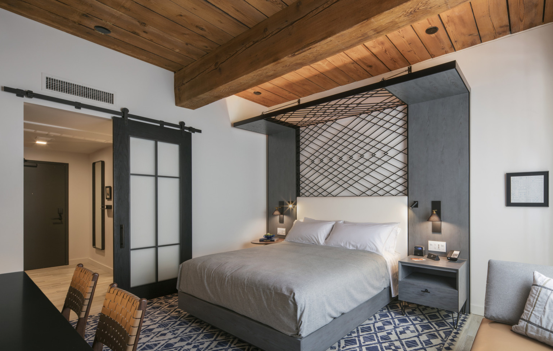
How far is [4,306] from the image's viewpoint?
1.45m

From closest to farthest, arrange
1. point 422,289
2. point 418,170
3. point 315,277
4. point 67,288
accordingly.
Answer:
point 315,277 < point 422,289 < point 418,170 < point 67,288

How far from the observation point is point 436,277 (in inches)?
127

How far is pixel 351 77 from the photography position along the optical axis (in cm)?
407

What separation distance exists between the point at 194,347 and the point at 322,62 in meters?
3.24

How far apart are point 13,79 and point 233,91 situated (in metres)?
2.04

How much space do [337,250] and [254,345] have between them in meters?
1.51

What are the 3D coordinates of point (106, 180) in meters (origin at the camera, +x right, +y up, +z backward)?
(-3.14, -0.10, -5.47)

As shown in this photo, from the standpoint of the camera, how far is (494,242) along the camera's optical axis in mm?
3055

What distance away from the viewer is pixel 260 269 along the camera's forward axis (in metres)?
2.61

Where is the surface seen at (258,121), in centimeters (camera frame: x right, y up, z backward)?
(-27, 80, -438)

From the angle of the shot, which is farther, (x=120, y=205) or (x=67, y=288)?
(x=67, y=288)

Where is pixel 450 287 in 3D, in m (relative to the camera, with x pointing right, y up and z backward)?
(1.67, -1.08, -2.86)

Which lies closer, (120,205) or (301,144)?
(120,205)

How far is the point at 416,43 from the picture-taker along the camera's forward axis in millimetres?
3152

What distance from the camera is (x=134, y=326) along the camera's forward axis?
1.17 metres

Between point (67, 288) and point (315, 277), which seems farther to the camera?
point (67, 288)

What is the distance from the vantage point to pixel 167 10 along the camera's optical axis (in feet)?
8.57

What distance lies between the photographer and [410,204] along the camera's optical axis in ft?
11.9

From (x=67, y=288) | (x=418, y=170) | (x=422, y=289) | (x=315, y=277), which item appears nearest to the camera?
(x=315, y=277)

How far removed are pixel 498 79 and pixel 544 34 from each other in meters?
0.49

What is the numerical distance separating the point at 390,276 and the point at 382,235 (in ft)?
1.51

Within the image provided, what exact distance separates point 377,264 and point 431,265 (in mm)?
512
